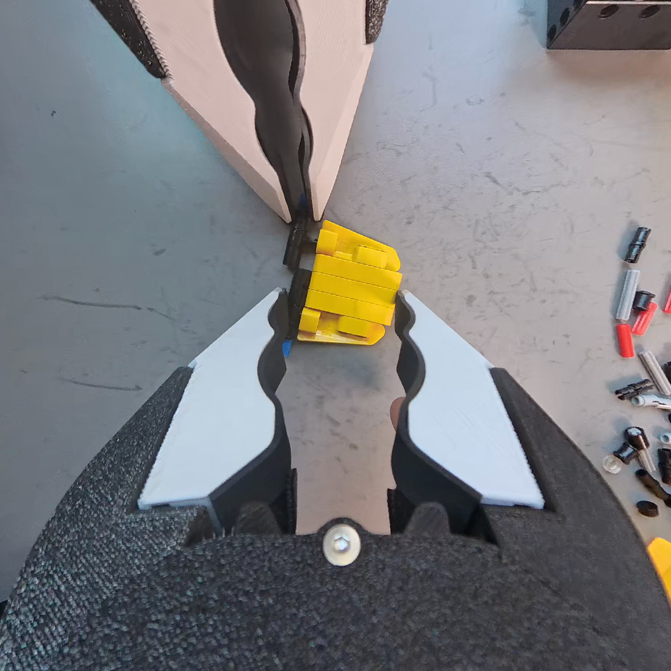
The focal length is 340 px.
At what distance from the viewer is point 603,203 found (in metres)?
0.151

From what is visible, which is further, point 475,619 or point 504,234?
point 504,234

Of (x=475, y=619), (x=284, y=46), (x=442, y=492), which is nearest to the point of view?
(x=475, y=619)

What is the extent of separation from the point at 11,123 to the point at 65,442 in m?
0.142

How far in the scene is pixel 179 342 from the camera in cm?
15.8

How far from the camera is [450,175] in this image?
0.151 m

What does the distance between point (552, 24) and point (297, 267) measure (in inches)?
5.97

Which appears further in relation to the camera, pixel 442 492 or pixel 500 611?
pixel 442 492

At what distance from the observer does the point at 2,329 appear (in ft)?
0.517

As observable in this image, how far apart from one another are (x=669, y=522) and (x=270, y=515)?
0.217m

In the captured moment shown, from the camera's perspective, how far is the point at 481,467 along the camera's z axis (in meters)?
0.067

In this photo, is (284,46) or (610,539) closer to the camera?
(610,539)

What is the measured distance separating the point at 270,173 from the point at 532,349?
13.9cm

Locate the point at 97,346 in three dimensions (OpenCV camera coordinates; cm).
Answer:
(-10.8, 0.5, 15.9)

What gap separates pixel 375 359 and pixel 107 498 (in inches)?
4.51

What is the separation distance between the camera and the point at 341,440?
16.3cm

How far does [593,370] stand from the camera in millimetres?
159

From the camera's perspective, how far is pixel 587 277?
155 mm

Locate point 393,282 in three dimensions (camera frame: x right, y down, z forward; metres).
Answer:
(0.026, -0.024, 0.148)

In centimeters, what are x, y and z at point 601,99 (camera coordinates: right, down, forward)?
(12.1, -10.7, 14.7)

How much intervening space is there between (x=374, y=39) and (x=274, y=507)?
185mm

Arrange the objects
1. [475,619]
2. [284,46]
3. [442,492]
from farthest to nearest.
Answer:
[284,46], [442,492], [475,619]

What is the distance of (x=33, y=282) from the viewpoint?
0.510 feet
